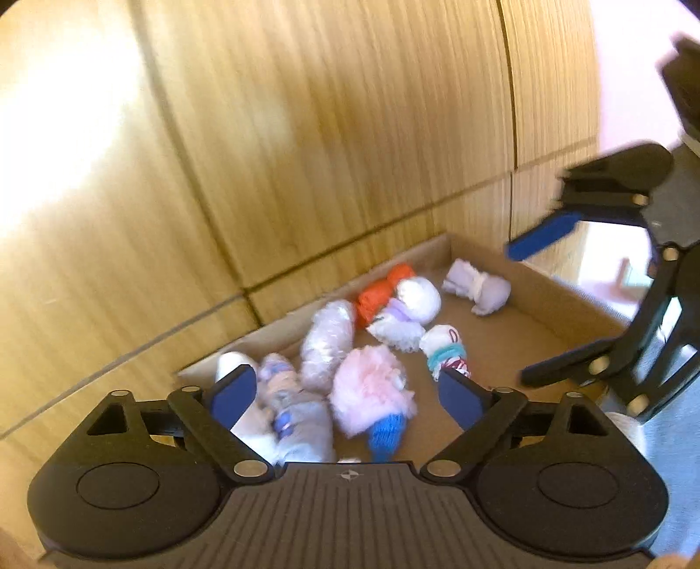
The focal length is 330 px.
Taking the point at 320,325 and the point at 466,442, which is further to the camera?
the point at 320,325

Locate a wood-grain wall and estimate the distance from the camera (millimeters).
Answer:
[306,131], 233 millimeters

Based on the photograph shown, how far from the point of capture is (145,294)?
0.699 ft

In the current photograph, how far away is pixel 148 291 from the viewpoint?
21.4cm

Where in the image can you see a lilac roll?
(477,287)

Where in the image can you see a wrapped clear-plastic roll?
(328, 346)

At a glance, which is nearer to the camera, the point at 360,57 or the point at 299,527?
the point at 299,527

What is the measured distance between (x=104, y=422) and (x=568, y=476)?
11.4 centimetres

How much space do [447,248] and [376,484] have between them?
31.6 cm

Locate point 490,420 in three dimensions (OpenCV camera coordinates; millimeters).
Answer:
(35, 32, 76)

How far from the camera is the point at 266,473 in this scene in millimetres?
59

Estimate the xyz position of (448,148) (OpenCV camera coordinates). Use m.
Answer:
(0.100, -0.157, 0.319)

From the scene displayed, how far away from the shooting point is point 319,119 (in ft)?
0.765

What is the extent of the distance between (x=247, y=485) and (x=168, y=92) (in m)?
0.223

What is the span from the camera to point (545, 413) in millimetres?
76

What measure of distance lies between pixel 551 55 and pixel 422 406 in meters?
0.497

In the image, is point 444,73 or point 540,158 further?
point 540,158

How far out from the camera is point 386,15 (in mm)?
206

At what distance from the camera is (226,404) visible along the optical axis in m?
0.102

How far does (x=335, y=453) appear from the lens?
0.718 ft
